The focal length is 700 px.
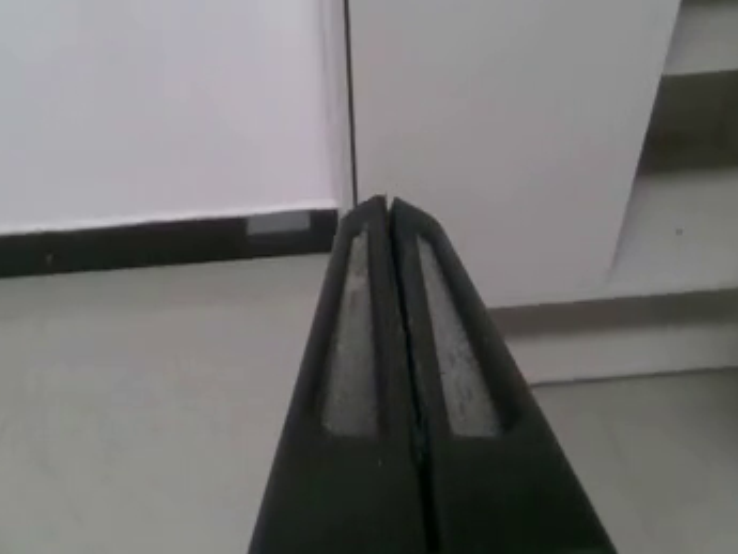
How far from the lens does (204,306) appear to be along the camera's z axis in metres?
0.78

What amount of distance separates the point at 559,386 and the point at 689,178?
0.26 metres

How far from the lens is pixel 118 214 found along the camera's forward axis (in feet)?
2.55

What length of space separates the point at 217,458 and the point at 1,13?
47.3 cm

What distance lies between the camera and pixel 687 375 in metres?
0.75

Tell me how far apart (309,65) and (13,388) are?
456 mm

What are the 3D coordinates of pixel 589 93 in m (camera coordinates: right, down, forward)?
(0.155, -0.132, 0.501)

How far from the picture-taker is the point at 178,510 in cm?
62.5

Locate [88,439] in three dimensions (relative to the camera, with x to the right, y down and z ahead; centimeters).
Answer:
(-27.8, 16.0, 67.1)

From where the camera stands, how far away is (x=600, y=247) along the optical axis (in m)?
0.60

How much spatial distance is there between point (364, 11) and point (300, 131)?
1.045 ft

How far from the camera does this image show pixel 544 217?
0.57 m

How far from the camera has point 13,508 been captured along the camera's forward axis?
623 millimetres

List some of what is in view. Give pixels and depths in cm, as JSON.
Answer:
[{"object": "cabinet", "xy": [527, 73], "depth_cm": 48.3}]

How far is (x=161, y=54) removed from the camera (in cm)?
67.4

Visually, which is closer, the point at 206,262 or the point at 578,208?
the point at 578,208

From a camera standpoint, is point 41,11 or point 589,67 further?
point 41,11

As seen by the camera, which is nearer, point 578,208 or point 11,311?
point 578,208
